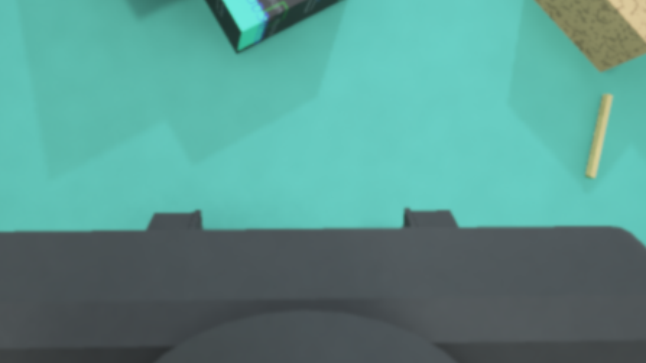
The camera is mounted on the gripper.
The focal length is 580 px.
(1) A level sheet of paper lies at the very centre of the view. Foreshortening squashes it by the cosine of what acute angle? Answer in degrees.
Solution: 14 degrees
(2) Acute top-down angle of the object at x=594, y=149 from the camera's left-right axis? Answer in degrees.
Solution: 73 degrees
